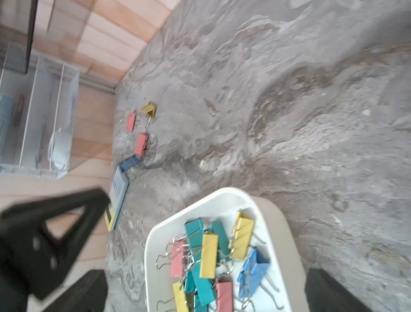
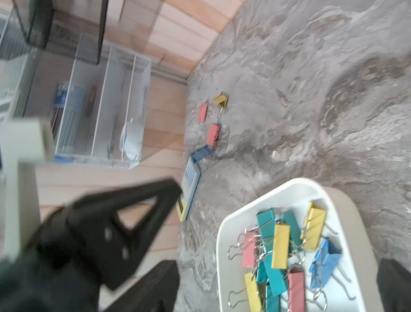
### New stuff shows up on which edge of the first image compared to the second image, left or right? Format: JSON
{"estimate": "right"}

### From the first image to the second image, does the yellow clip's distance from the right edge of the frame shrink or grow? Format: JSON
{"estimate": "shrink"}

